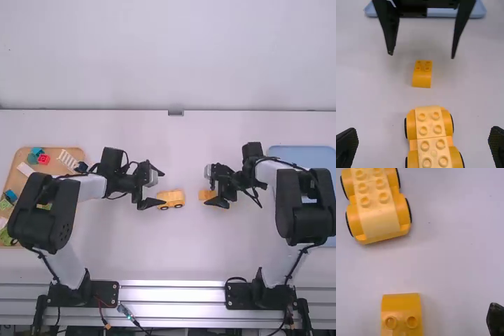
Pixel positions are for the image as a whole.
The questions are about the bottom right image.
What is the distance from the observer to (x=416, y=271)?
16.3 centimetres

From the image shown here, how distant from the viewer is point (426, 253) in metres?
0.170

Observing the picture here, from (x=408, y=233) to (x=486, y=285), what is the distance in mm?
90

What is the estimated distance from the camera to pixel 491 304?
0.315 feet

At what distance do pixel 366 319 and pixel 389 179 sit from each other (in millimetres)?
134

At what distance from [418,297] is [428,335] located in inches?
1.36

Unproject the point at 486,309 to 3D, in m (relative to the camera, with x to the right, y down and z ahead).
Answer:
(0.058, 0.051, 0.154)

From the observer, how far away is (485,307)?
0.154m

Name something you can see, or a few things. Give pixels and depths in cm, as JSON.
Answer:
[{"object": "brick", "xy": [402, 324], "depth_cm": 12.0}]

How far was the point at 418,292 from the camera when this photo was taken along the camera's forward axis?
0.156 m

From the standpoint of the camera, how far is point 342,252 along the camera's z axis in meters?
0.166

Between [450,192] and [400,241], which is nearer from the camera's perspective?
[400,241]

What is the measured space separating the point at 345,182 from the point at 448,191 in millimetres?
113

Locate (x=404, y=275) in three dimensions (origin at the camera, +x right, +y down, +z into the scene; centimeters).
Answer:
(-1.5, 2.3, 16.1)

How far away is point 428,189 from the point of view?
20.0 cm

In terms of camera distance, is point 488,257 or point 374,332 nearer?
point 374,332

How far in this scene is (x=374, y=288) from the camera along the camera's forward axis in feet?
0.507

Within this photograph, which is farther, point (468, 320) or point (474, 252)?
point (474, 252)
